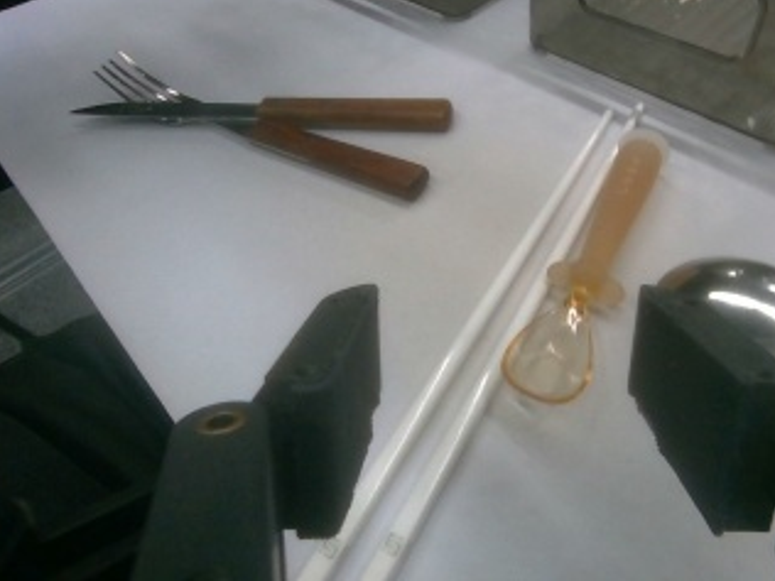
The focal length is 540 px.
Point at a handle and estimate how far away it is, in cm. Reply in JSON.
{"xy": [334, 113], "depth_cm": 25.9}
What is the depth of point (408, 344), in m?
0.188
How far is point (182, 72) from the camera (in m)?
0.313
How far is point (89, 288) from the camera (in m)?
0.220
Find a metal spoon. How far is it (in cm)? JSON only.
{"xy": [756, 292], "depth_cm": 17.9}
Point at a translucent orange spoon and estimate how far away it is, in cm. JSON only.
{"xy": [548, 361], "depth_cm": 17.3}
